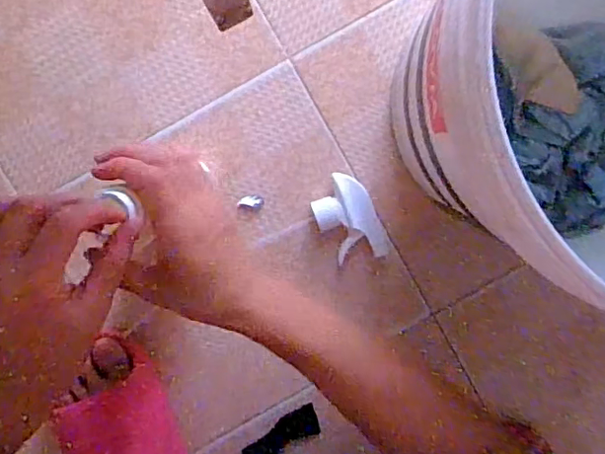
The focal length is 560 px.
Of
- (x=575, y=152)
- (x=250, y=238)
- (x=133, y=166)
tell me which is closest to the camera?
(x=133, y=166)

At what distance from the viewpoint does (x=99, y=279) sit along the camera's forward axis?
319 millimetres

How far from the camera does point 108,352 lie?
54.5 cm

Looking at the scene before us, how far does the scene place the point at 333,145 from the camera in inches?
21.81

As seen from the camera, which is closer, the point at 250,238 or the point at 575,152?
the point at 575,152

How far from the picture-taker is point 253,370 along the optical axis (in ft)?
1.93

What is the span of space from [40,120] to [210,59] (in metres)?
0.18

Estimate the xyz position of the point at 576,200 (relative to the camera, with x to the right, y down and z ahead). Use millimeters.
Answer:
(255, -25, 512)

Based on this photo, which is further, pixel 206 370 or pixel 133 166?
pixel 206 370

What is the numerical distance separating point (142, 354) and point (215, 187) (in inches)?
7.09

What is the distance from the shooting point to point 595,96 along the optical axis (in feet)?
1.63

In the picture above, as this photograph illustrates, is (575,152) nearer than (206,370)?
Yes

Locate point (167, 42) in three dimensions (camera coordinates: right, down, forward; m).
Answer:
(-0.133, -0.182, 0.538)

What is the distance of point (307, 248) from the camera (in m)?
0.57

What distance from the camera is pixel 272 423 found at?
58.7cm

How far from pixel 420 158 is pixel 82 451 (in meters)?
0.42

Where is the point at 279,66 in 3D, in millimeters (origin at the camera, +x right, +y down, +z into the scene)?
(-22, -160, 543)

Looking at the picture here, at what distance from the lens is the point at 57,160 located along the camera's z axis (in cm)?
55.0

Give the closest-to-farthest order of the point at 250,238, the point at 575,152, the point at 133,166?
the point at 133,166 < the point at 575,152 < the point at 250,238

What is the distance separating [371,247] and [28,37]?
1.305 ft

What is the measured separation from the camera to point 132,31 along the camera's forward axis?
0.54 m

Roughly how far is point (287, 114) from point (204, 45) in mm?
107

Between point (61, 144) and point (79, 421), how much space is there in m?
0.26
